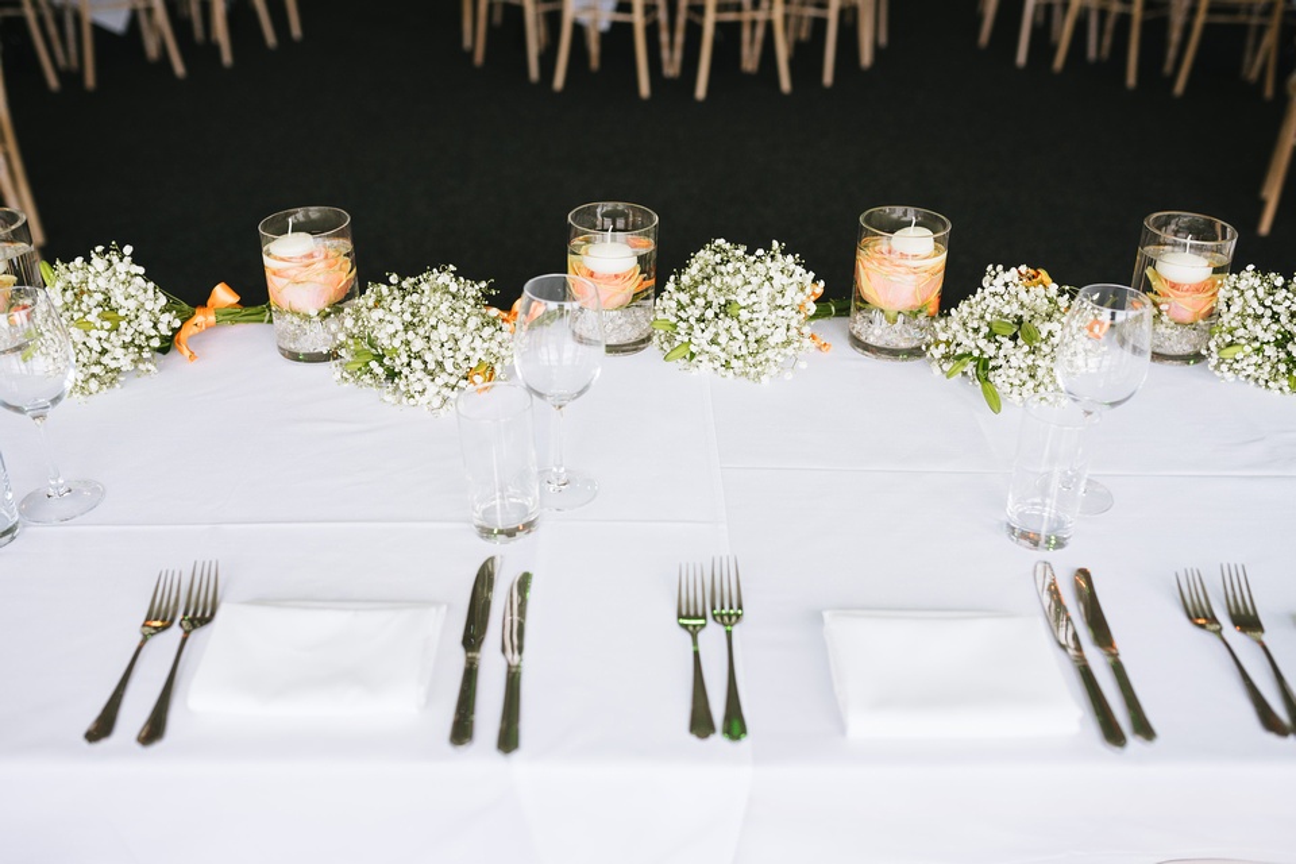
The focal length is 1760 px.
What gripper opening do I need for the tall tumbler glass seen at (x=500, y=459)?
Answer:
0.06 m
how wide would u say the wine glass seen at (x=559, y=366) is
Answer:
0.07 m
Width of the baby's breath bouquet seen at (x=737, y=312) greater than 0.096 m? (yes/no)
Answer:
yes
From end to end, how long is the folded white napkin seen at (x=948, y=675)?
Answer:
0.18 m
